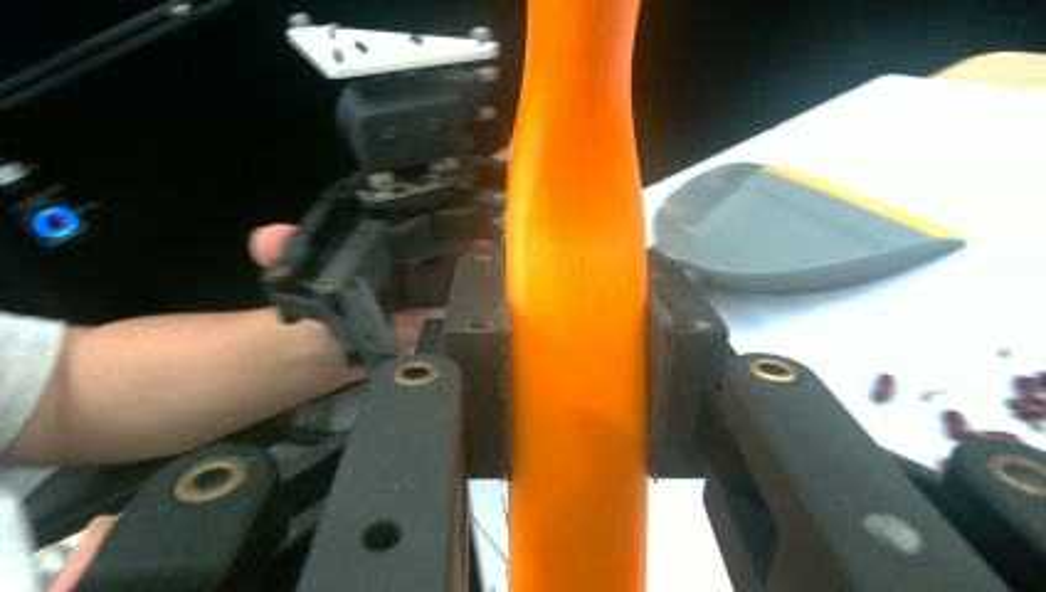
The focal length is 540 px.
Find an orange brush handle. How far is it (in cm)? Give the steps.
Location: (576, 245)
Edges: (506, 296), (645, 296)
Apparent span = 645 - 506 = 139 px
Actual span ≈ 2.1 cm
Depth = focal length × actual span / apparent span = 540 × 2.1 / 139 = 8.2 cm
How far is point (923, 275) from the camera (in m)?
0.308
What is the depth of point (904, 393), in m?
0.256
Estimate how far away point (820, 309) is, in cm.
31.8
